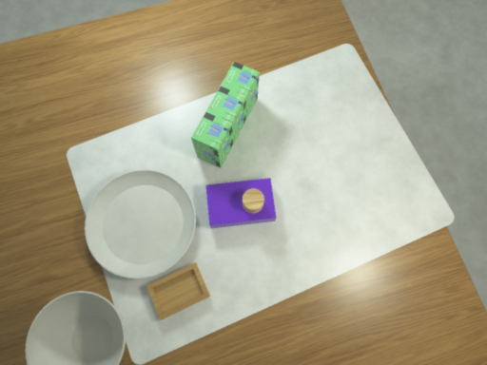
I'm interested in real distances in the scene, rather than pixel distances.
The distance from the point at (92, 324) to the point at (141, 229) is 7 inches.
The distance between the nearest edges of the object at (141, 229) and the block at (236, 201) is 1 inch.
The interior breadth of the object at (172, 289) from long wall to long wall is 2 inches.
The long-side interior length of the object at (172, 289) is 3 inches.
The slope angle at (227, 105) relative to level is 0 degrees.
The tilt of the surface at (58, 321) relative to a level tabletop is 58 degrees.
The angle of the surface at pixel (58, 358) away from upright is 34 degrees.
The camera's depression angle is 73 degrees.
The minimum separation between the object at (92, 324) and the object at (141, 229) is 2 inches.
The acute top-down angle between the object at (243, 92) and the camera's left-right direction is 64 degrees.
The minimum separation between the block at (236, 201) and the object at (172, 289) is 3 inches.
